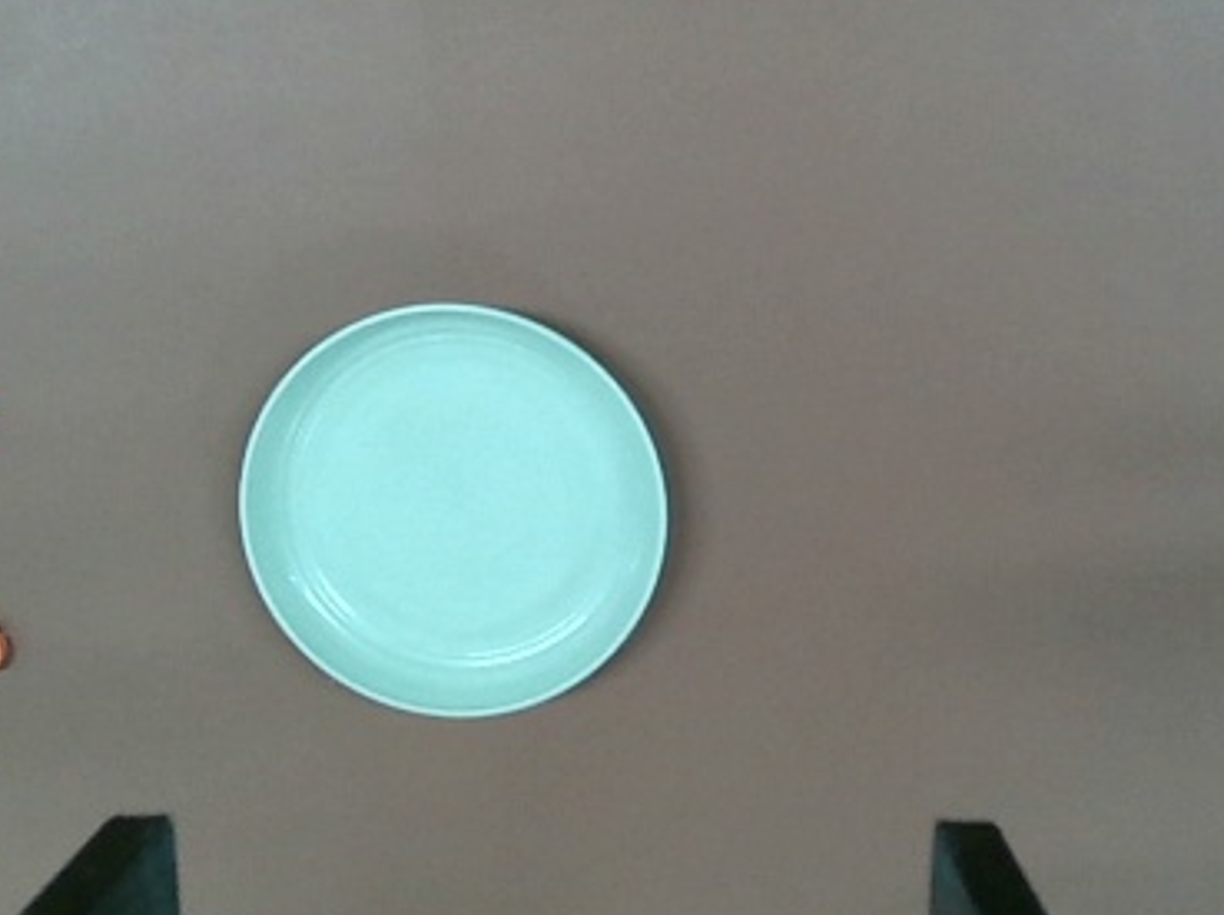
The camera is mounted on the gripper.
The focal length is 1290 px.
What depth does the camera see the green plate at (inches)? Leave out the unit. 24.1
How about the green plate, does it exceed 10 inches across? No
